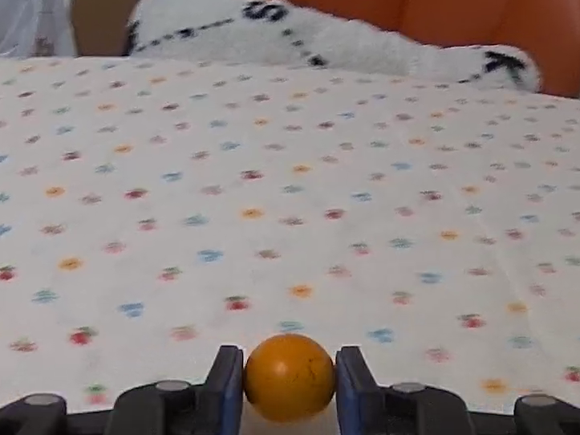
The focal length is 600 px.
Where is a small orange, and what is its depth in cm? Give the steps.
Position in the image: (287, 369)
Edges: (289, 334), (289, 421)
Span in the image = 421 - 334 = 87 px
Actual span ≈ 2.2 cm
Distance = focal length × actual span / span in the image = 600 × 2.2 / 87 = 15.2 cm
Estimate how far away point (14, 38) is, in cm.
125.2
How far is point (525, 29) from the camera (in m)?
0.61
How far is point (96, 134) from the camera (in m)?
0.29
